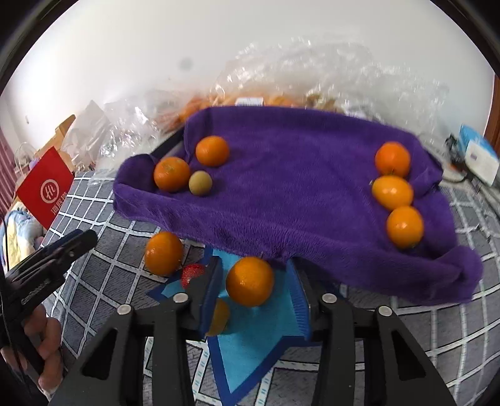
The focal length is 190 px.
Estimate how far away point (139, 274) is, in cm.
14.3
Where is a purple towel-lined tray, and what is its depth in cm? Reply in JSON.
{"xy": [292, 190], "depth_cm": 17.7}
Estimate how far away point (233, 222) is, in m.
0.123
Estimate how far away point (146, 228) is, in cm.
17.7
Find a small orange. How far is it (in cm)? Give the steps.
Pixel: (250, 278)
Edges: (227, 274), (272, 289)
Apparent size = sqrt((272 - 227)**2 + (289 - 274)**2) = 47 px
Physical size ~ 2.9 cm
Distance from the camera = focal length * physical size / apparent size = 190 * 2.9 / 47 = 11.7 cm
